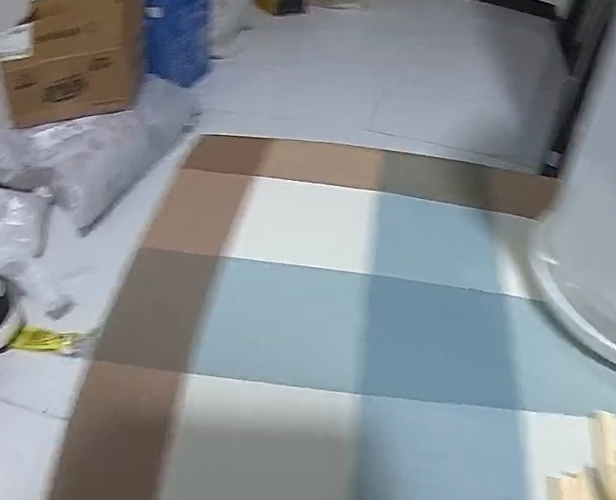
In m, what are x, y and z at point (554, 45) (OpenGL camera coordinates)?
(0.877, 0.852, -1.796)

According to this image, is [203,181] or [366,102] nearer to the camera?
[203,181]

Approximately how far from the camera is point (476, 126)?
1.200m

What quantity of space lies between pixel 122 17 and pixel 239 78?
518 millimetres

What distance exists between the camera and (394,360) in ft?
0.644

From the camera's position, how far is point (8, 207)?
2.768 feet

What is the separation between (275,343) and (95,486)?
0.086 meters

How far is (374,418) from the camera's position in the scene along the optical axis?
177 millimetres

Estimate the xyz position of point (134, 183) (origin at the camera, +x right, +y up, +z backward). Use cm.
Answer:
(-33.5, 14.1, -97.5)

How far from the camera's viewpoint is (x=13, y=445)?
0.601 m

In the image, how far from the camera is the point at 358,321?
21.1 cm

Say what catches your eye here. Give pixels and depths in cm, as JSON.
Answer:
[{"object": "cardboard box", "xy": [75, 53], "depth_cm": 85.6}]

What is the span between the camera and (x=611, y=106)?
16.3 cm

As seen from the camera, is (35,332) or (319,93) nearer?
(35,332)

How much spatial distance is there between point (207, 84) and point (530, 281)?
121.9 centimetres

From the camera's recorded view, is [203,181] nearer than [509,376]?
No

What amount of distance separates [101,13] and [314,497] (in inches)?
36.19

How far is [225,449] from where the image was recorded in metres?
0.168
